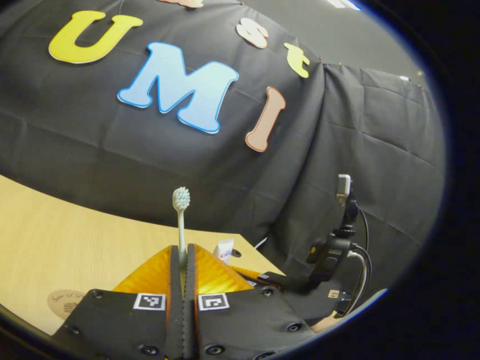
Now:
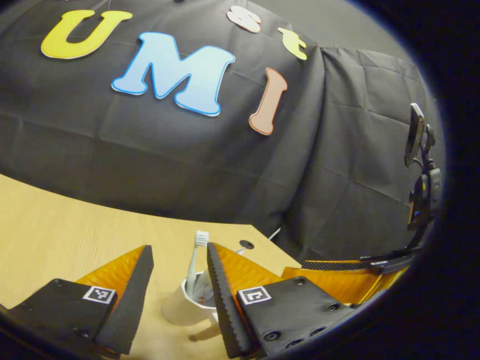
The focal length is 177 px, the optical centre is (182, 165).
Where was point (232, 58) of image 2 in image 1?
[236, 76]
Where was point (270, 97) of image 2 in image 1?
[267, 115]
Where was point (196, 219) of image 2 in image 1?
[188, 227]
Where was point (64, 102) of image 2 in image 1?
[69, 109]
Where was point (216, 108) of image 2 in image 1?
[216, 126]
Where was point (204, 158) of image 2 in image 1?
[200, 172]
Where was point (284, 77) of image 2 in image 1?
[284, 96]
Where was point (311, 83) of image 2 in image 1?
[309, 101]
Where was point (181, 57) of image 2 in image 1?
[187, 72]
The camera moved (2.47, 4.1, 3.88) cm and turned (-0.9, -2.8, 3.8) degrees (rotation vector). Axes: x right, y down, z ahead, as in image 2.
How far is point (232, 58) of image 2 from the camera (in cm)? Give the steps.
Same point in image 1: (236, 76)
Lens distortion: too large to triangulate
Depth by eye ≈ 58.5 cm
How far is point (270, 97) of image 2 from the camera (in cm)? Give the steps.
Same point in image 1: (267, 115)
Lens distortion: too large to triangulate
Depth by eye ≈ 64.4 cm
